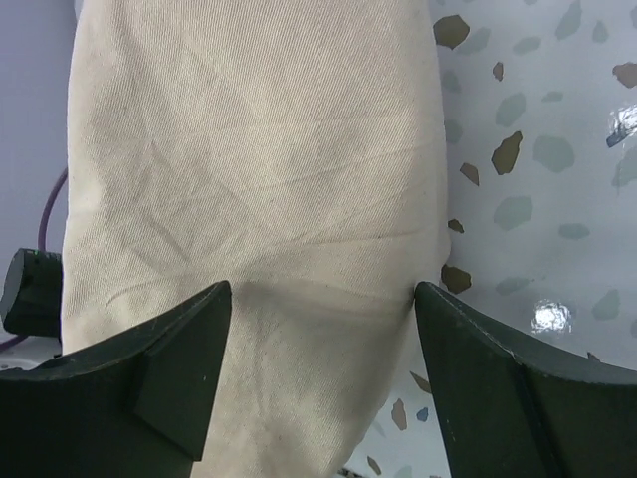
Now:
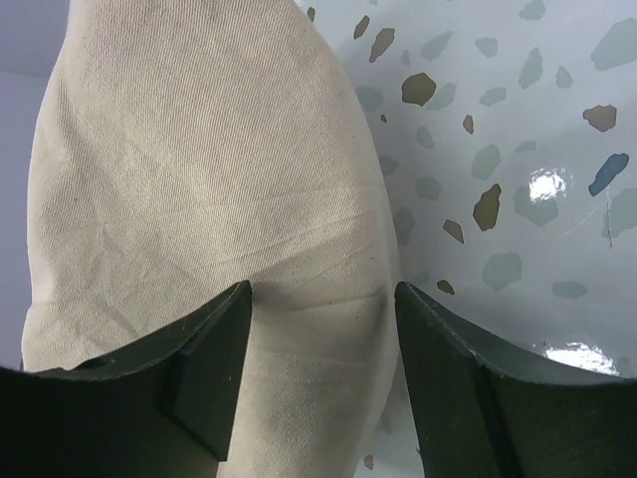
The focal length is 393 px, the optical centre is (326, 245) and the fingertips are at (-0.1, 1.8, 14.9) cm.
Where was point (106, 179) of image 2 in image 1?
[158, 88]
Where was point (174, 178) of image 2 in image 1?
[232, 91]
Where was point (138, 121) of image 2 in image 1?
[200, 25]
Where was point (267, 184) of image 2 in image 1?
[329, 104]
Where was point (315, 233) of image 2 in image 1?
[371, 163]
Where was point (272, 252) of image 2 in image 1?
[325, 178]
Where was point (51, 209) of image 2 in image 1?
[99, 116]
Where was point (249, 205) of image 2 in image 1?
[308, 126]
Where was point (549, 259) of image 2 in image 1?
[559, 203]
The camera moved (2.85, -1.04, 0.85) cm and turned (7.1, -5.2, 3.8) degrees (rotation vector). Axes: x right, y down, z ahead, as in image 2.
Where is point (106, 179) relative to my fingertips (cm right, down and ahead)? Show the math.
Match in image 1: (158, 88)
Lens distortion: small
Without the rotation = (158, 88) rotated by (-7.1, 5.2, -3.8) degrees = (196, 156)
Disparity in x = 196 - 106 = 90 px
Pixels from centre = 196 - 326 = -130 px
Depth = (focal length * move right - pixels from centre * move ahead) / disparity = (393 * 2.85 - (-130) * 0.85) / 90 = (1120.05 - (-110.5)) / 90 = 1230.55 / 90 = 13.7 cm
Right of the camera = (x - centre x) * depth / focal length = (106 - 326) * 13.7 / 393 = -7.7 cm
Down from the camera = (y - centre y) * depth / focal length = (179 - 245) * 13.7 / 393 = -2.3 cm
Offset = (right, down, depth) - fingertips = (-7.7, -2.3, 13.7) - (-0.1, 1.8, 14.9) = (-7.6, -4.1, -1.2) cm
Between the fingers? no
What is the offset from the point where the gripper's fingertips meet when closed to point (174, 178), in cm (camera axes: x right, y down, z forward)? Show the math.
Match in image 1: (232, 91)
Lens distortion: small
Without the rotation = (232, 91) rotated by (-7.1, 5.2, -3.8) degrees = (264, 152)
Disparity in x = 264 - 174 = 90 px
Pixels from centre = 264 - 326 = -62 px
Depth = (focal length * move right - pixels from centre * move ahead) / disparity = (393 * 2.85 - (-62) * 0.85) / 90 = (1120.05 - (-52.7)) / 90 = 1172.75 / 90 = 13.0 cm
Right of the camera = (x - centre x) * depth / focal length = (174 - 326) * 13.0 / 393 = -5.0 cm
Down from the camera = (y - centre y) * depth / focal length = (178 - 245) * 13.0 / 393 = -2.2 cm
Offset = (right, down, depth) - fingertips = (-5.0, -2.2, 13.0) - (-0.1, 1.8, 14.9) = (-4.9, -4.0, -1.9) cm
Between the fingers? no
